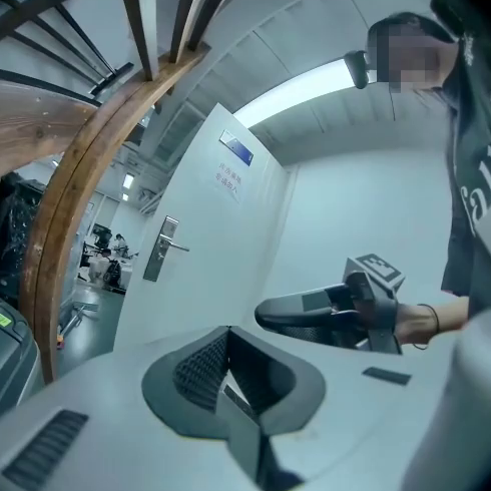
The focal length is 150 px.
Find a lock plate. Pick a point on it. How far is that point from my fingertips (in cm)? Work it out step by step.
Where the fingertips would meet: at (236, 319), depth ≈ 11.0 cm
Lock plate: at (164, 251), depth ≈ 75.7 cm
Ahead = object depth - fingertip depth = 75.7 - 11.0 = 64.7 cm
Right of the fingertips ≈ -32.9 cm
Down from the fingertips ≈ -5.0 cm
Straight-line distance = sqrt(ahead^2 + right^2 + down^2) = sqrt(64.7^2 + (-32.9)^2 + (-5.0)^2) = 72.8 cm
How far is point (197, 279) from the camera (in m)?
0.897
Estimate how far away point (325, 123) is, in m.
1.097
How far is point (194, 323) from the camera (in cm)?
91.3
